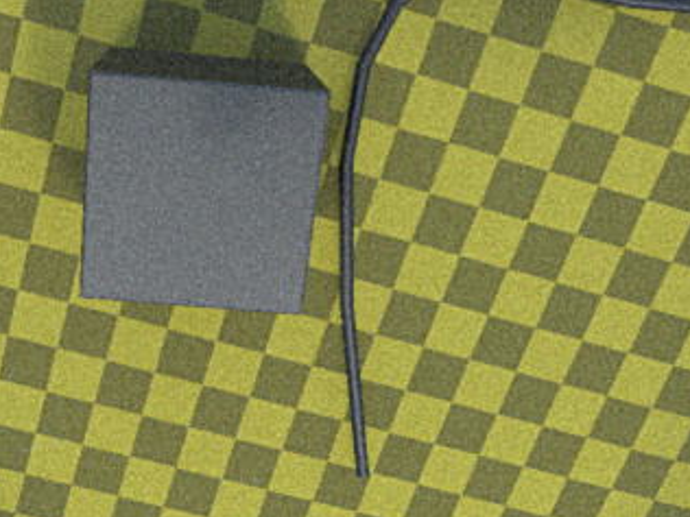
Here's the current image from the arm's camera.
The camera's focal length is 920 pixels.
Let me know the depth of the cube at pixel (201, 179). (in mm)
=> 191 mm
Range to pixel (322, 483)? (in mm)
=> 277 mm
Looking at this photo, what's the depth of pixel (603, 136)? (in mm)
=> 254 mm
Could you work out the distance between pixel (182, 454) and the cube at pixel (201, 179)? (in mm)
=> 108 mm
